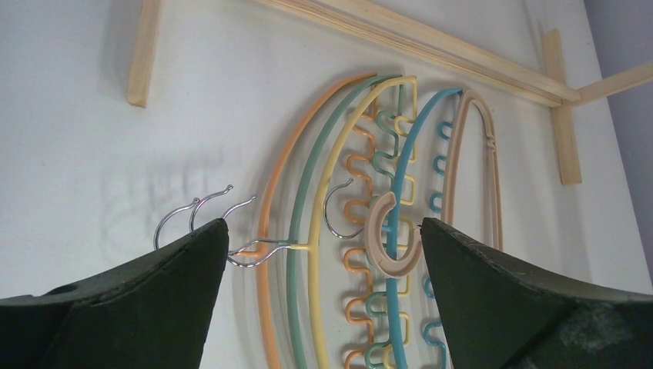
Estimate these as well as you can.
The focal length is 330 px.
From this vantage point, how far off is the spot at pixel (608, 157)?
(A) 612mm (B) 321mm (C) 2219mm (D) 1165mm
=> (A)
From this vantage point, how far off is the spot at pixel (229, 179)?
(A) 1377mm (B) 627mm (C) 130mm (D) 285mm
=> (D)
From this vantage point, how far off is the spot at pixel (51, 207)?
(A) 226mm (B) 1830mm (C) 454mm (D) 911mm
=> (A)
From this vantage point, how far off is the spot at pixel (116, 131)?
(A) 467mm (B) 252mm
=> (B)
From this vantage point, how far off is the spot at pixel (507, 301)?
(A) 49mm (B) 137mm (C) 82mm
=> (C)
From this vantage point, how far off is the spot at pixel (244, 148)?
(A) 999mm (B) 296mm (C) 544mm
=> (B)
